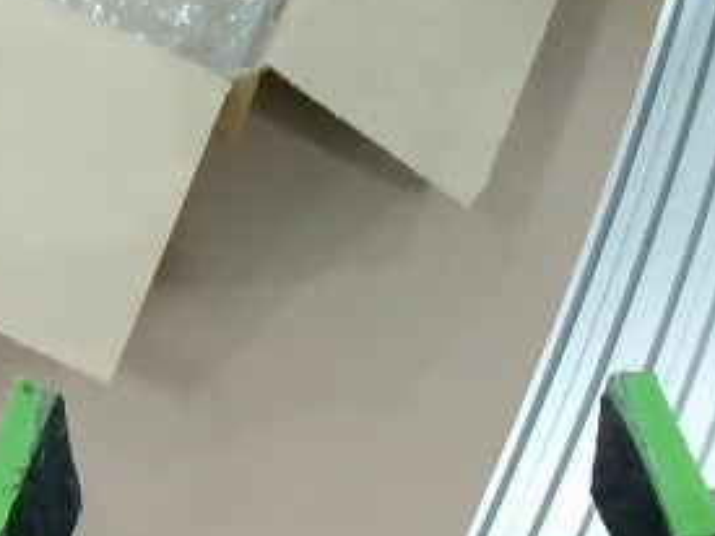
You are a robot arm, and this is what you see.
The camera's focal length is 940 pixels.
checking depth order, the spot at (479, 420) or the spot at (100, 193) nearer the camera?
The spot at (100, 193).
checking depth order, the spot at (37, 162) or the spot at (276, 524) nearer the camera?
The spot at (37, 162).
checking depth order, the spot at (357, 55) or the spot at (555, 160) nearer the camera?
The spot at (357, 55).
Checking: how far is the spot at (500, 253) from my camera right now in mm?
413 mm.
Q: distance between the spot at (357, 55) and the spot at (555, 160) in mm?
139 mm.
